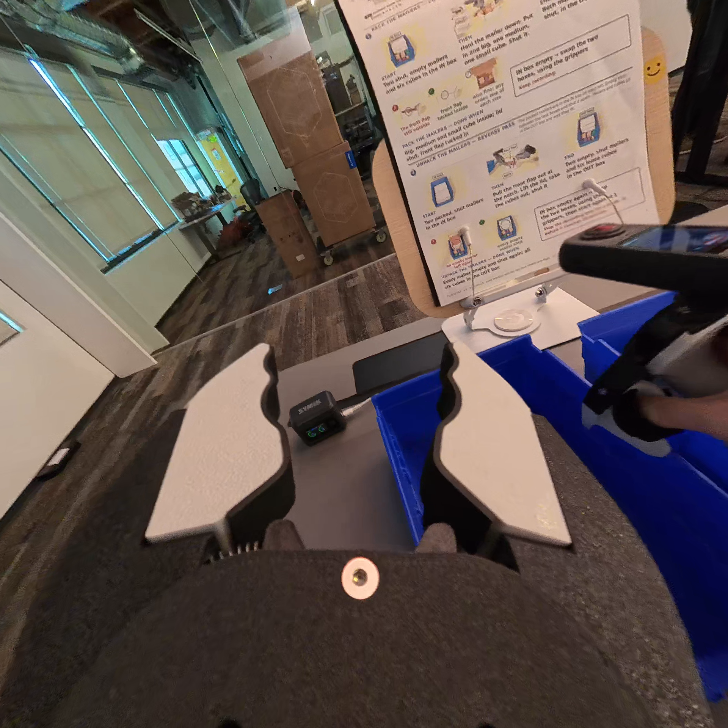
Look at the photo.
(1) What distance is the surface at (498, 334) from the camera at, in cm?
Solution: 53.3 cm.
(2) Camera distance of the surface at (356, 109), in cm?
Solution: Its depth is about 491.4 cm.
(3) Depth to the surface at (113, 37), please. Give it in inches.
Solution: Around 148.3 in.
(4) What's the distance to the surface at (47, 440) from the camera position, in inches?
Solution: Close to 87.1 in.
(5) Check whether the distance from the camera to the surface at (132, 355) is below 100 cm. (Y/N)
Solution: N
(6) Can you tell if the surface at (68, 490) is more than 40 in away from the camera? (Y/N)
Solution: Y
